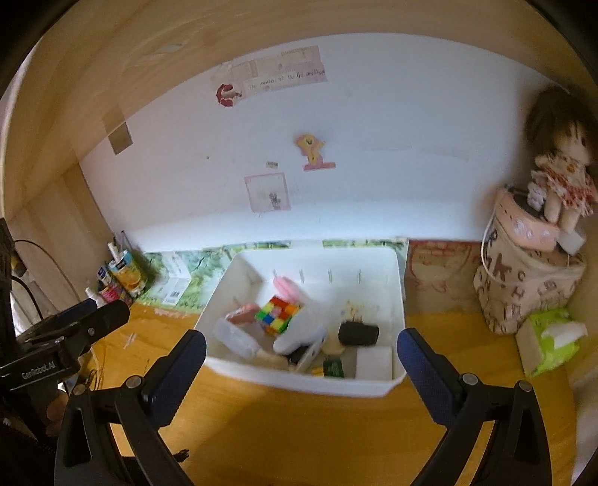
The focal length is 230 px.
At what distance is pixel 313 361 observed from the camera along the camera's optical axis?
329 millimetres

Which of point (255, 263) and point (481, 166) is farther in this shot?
point (255, 263)

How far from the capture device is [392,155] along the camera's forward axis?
289 millimetres

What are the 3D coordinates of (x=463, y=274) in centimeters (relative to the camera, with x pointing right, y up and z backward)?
(33.1, -2.1, -39.5)

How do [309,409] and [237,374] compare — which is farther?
[237,374]

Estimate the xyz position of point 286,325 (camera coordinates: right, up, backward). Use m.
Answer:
(-0.027, -0.096, -0.355)

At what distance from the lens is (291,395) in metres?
0.31

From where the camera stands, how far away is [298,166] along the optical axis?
1.090 ft

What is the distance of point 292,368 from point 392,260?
0.24m

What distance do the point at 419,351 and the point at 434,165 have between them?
30.7cm

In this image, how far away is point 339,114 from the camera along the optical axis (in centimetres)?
26.7

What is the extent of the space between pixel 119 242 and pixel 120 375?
0.39 meters

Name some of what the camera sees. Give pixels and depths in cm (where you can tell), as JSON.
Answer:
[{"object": "black block", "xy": [358, 334], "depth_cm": 31.7}, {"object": "pink comb", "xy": [288, 288], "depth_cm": 45.2}, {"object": "patterned bag", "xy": [523, 288]}, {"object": "doll", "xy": [561, 157]}, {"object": "colourful puzzle cube", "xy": [279, 313], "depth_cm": 36.7}, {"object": "green tissue pack", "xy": [549, 342]}]

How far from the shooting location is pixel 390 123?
0.849ft

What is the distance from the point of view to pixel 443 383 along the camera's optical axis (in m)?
0.06

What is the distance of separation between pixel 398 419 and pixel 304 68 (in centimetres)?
49.8

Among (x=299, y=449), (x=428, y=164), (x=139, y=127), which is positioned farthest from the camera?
(x=139, y=127)

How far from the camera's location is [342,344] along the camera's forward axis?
1.085 feet
